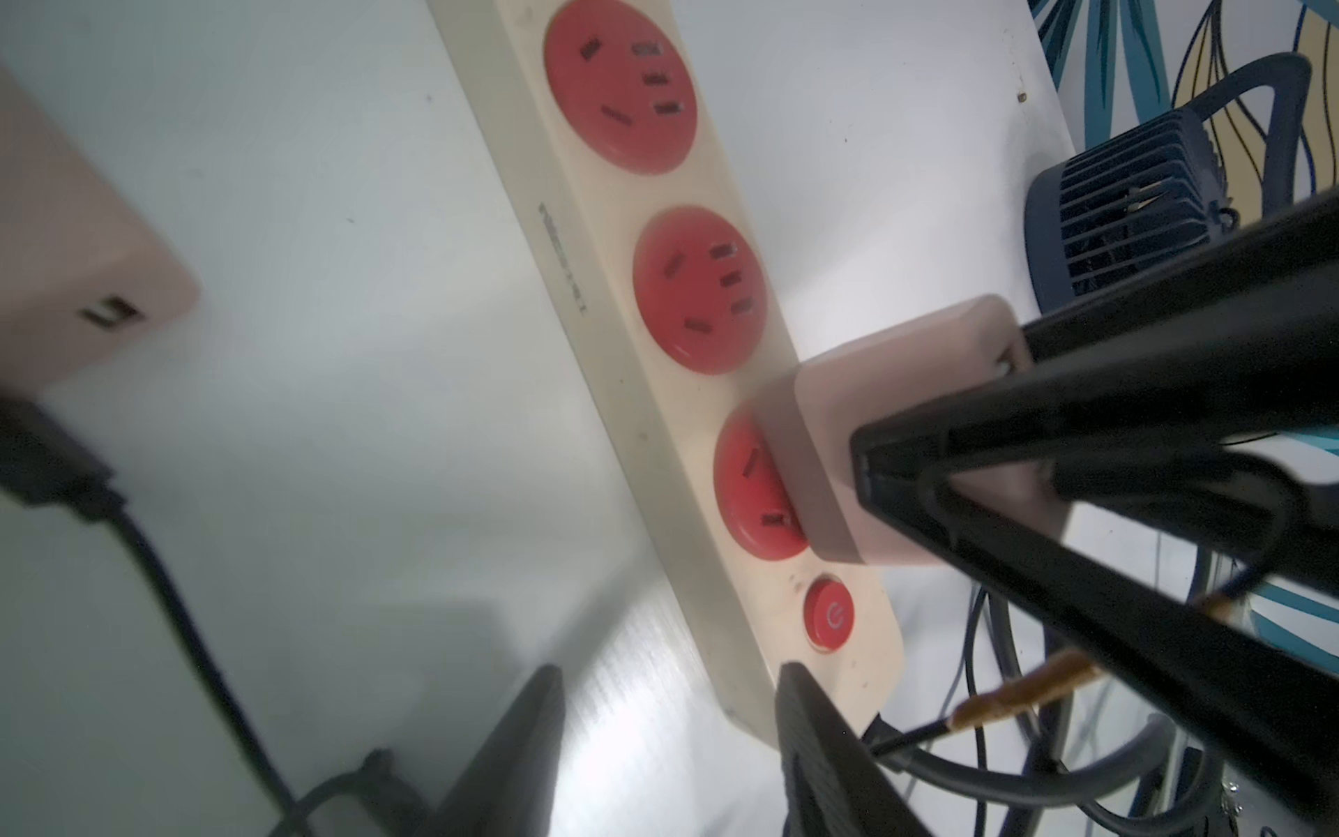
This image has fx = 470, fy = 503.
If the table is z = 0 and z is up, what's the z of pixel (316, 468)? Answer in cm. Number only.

0.0

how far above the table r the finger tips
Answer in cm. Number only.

2.6

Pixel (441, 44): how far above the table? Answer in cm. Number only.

0.0

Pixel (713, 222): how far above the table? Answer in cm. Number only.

3.0

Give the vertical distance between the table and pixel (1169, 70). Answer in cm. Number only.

4.5

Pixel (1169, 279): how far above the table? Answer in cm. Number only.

9.4

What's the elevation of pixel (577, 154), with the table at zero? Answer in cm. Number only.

2.8

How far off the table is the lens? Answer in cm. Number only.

11.4

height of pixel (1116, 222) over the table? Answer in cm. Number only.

3.8

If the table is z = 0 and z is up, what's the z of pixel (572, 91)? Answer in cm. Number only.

3.0

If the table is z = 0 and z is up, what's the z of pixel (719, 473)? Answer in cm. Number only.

2.9

